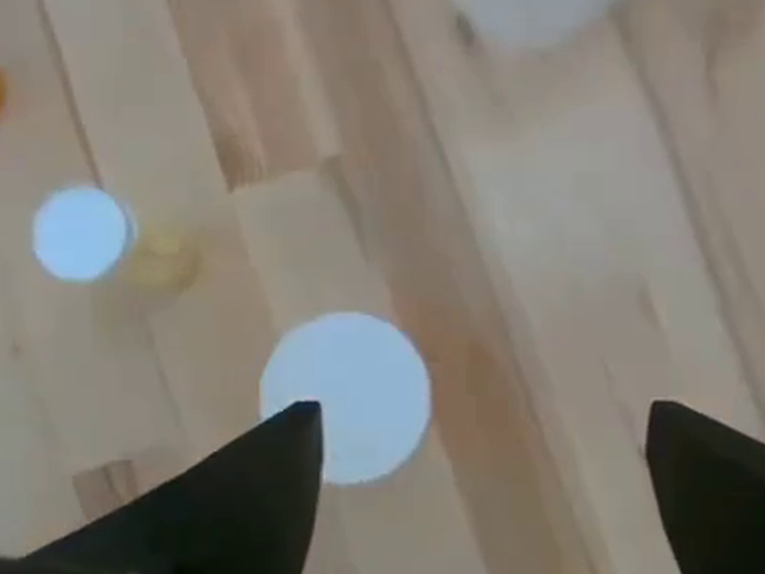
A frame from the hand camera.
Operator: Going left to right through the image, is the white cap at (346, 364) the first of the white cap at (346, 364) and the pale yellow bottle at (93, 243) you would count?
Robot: No
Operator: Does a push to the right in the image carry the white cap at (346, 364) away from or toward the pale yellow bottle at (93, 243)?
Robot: Away from
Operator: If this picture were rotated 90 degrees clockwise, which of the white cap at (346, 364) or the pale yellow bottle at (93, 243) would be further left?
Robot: The white cap
